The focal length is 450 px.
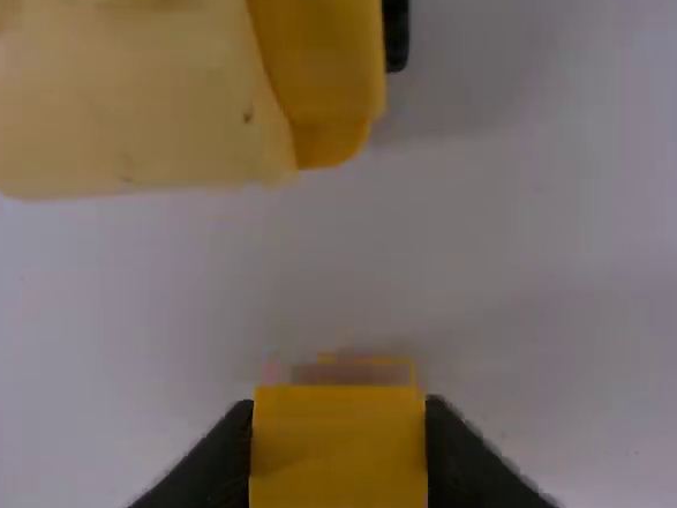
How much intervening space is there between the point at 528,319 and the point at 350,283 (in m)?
0.035

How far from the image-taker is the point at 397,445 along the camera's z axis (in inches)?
3.11

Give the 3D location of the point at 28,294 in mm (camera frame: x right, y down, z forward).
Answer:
(-65, 9, 94)

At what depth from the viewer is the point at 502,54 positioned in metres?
0.066

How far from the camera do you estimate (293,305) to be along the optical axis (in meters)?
0.090

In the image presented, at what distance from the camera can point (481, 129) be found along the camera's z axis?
71 mm

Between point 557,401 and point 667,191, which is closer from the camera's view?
point 667,191

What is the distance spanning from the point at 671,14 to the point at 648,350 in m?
0.061

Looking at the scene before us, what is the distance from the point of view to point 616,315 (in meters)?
0.086

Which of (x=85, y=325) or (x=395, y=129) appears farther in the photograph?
(x=85, y=325)

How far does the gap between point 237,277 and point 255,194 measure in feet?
0.059

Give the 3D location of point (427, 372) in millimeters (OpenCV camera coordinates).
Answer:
(19, 25, 96)

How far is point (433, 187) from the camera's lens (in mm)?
77

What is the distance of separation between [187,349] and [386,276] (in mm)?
47

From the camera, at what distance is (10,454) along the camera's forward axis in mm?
121

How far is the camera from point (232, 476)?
71 mm

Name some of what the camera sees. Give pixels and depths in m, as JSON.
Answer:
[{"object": "yellow block", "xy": [338, 471], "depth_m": 0.079}]
